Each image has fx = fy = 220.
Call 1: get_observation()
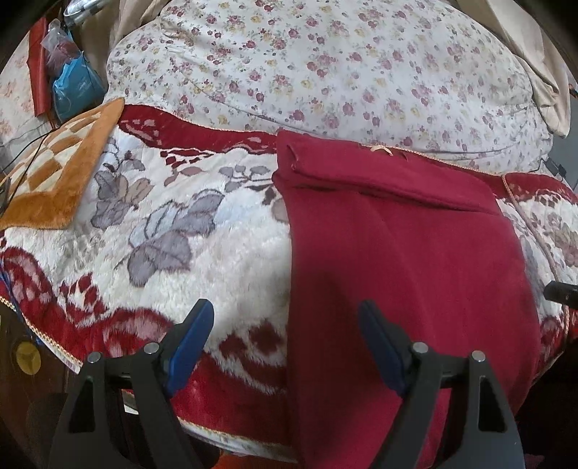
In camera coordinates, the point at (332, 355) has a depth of 143 mm.
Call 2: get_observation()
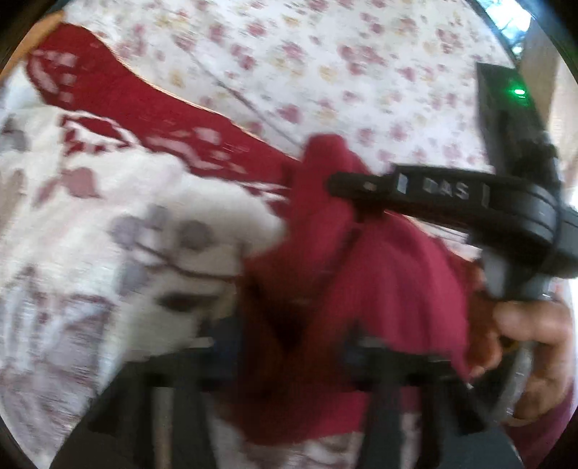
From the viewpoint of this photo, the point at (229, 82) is 230 mm away.
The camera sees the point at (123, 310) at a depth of 95 mm.
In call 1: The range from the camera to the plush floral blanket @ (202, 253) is 206 mm.
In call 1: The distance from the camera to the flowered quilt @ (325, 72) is 384 mm.
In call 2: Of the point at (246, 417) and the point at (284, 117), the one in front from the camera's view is the point at (246, 417).
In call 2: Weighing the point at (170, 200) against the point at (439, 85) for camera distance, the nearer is the point at (170, 200).
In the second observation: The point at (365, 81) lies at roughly 245 mm from the camera.
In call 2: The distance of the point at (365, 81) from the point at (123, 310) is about 371 mm.
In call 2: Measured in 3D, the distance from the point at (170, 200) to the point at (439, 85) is 442 mm.
